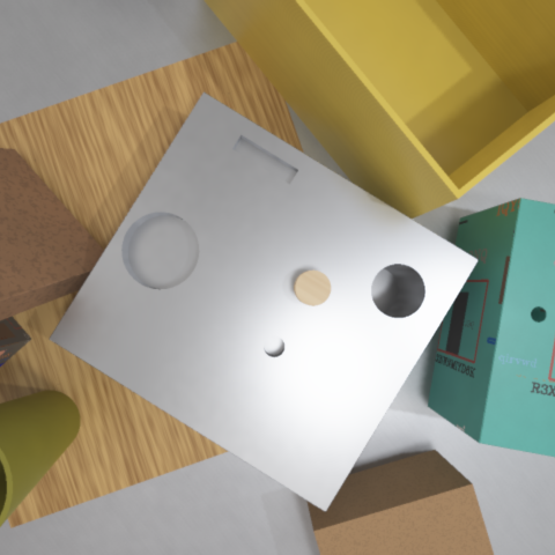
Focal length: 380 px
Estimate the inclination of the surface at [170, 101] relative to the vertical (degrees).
90
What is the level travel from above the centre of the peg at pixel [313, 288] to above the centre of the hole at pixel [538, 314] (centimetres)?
13.6
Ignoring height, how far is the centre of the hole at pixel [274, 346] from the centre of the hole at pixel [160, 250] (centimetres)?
9.6
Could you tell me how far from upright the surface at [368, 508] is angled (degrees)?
1
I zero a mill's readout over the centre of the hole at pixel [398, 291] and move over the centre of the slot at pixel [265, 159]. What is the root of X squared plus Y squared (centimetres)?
12.1
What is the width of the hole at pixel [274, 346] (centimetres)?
1.4
